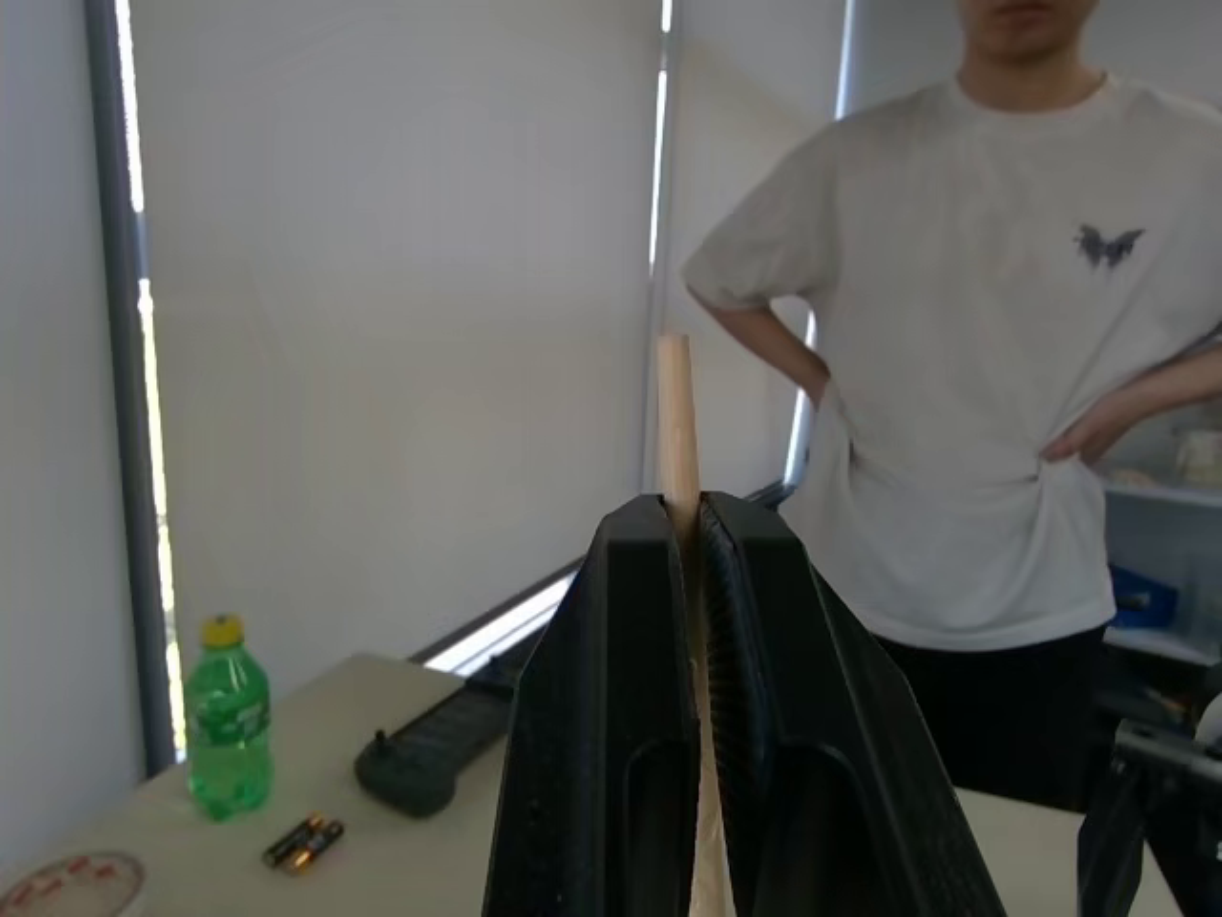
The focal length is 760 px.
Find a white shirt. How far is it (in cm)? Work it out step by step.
Location: (995, 266)
Edges: (953, 83), (953, 650)
Size in the image = 650 - 83 = 567 px
True size ≈ 64.3 cm
Depth = focal length · true size / size in the image = 760 · 64.3 / 567 = 86.2 cm
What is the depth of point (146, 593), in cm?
86.2
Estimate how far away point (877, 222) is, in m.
0.87
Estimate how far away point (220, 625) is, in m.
0.58
